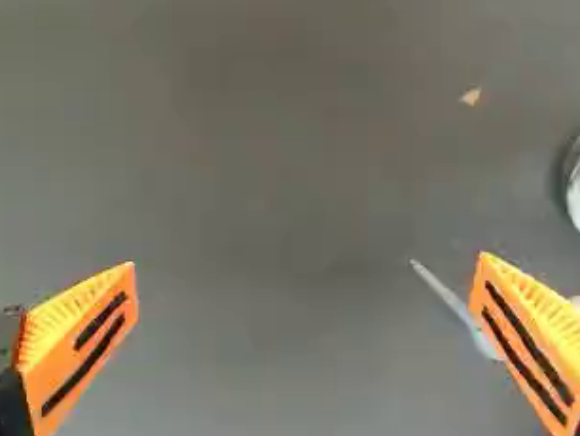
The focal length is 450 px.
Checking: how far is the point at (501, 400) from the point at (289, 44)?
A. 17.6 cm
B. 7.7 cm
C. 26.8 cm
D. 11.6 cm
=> C
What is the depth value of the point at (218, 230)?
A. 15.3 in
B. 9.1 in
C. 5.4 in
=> B
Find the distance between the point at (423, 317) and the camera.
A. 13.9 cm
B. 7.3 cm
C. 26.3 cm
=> C
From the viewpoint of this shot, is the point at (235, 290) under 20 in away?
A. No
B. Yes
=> B
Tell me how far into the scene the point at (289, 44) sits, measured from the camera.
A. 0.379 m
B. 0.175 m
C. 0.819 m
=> B
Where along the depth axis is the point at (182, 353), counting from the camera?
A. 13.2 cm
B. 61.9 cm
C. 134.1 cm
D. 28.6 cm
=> D
